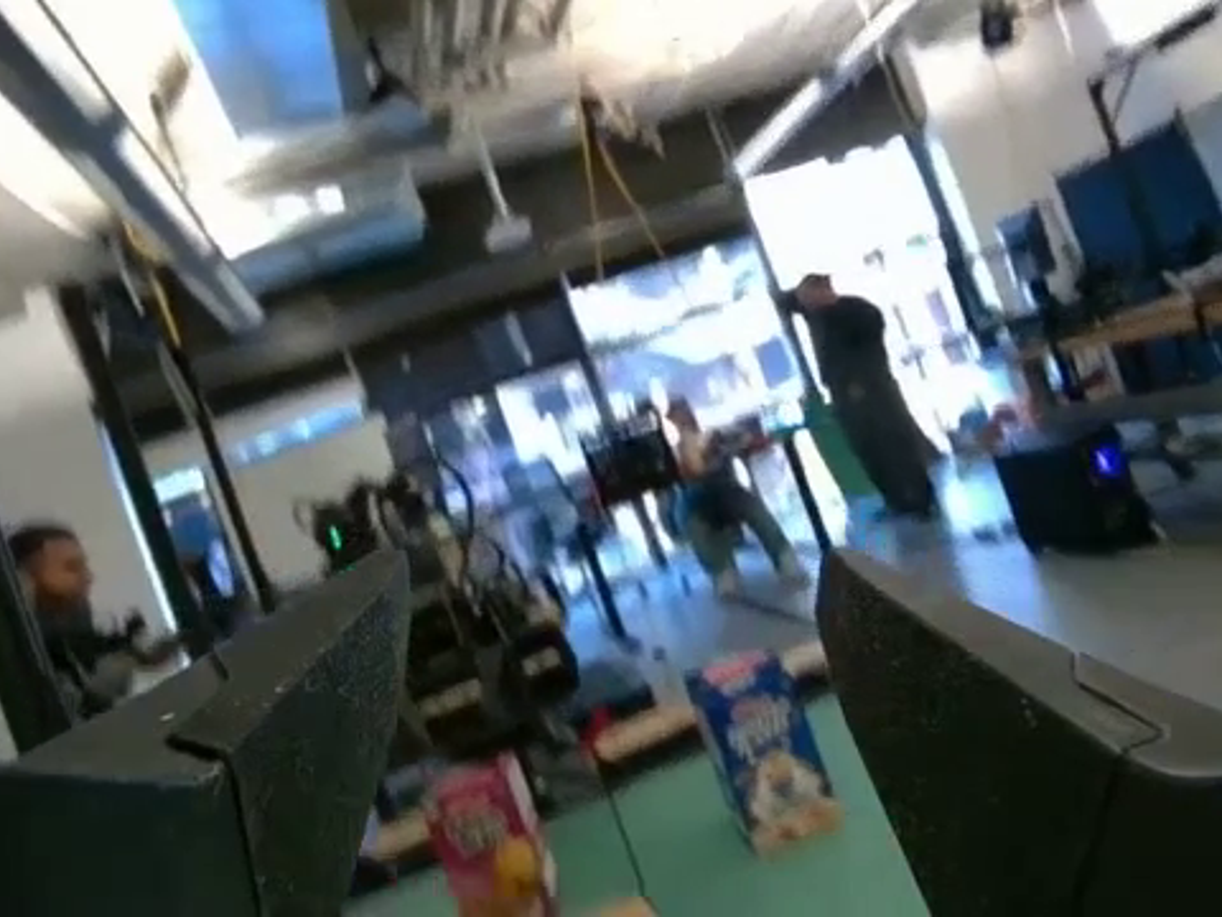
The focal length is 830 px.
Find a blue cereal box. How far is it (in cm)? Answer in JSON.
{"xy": [749, 711], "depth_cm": 62.7}
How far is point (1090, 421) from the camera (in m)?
3.514
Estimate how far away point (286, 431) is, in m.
4.511
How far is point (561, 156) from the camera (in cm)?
490.0
